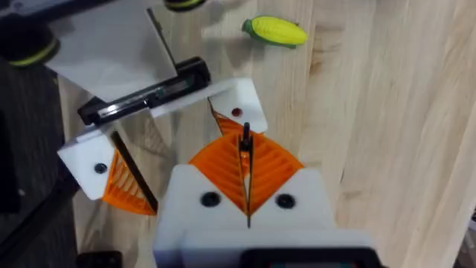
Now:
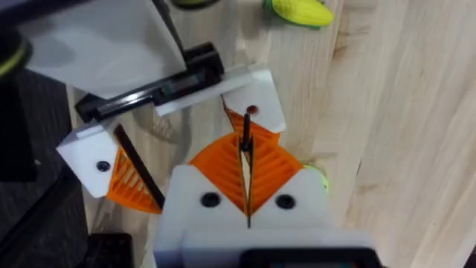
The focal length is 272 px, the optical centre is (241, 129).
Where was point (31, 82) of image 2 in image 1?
[19, 110]
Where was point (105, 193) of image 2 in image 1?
[102, 195]
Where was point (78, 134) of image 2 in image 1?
[77, 138]
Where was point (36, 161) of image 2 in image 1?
[20, 191]
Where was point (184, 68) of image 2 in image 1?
[175, 75]
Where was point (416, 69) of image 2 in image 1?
[386, 81]
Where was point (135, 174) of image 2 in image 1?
[129, 179]
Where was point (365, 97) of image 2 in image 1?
[342, 107]
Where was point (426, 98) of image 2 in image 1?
[398, 107]
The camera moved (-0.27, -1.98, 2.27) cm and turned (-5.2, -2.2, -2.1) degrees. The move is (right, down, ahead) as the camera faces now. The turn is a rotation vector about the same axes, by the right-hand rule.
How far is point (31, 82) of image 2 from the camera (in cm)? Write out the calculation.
Same point in image 1: (19, 110)
Lens distortion: small
Without the rotation = (19, 110) rotated by (5.2, 2.2, 2.1) degrees = (35, 78)
Parallax in x = 35 - 31 = 4 px, too small to triangulate
Depth by eye ~ 115.7 cm
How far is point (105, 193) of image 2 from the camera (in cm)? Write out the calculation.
Same point in image 1: (102, 195)
Lens distortion: small
Without the rotation = (102, 195) rotated by (5.2, 2.2, 2.1) degrees = (115, 164)
Parallax in y = 164 - 193 = -29 px
Pixels from centre = 164 - 129 = 35 px
Depth = (focal length * move down - pixels from centre * move ahead) / parallax = (272 * (-1.98) - 35 * 2.27) / (-29) = (-538.56 - 79.45) / (-29) = -618.01 / (-29) = 21.3 cm
